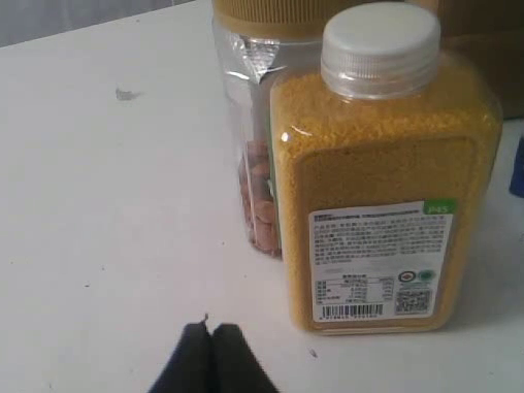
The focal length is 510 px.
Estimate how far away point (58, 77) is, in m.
0.567
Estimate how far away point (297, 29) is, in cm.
21.8
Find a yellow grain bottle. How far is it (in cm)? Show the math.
Location: (386, 136)
Edge pixels: (276, 171), (492, 163)
Apparent size = √((492 - 276)² + (171 - 163)²) = 216 px
Physical size ≈ 7.8 cm
Distance from the camera = focal length × physical size / apparent size = 510 × 7.8 / 216 = 18.4 cm
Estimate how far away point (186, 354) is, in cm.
9.9
